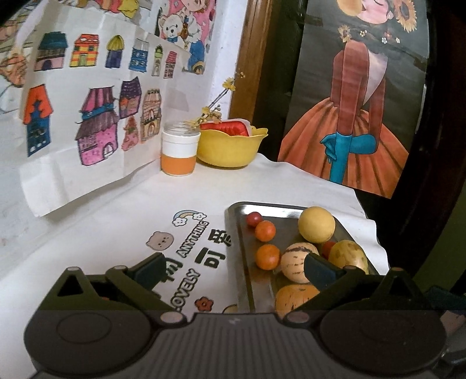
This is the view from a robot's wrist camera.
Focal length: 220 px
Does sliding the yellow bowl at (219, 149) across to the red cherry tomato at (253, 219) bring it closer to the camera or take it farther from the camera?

Closer

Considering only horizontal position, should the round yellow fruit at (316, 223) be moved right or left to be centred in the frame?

Left

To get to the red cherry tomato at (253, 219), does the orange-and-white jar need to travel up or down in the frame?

Down

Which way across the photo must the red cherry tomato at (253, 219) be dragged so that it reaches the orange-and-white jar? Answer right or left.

Left

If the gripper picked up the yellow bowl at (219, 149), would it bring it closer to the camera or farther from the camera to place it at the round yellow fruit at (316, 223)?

Closer

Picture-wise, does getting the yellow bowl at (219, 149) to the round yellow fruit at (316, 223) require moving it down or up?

Down

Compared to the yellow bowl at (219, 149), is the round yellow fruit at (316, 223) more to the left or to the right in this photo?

Right

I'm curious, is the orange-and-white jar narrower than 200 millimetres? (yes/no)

Yes

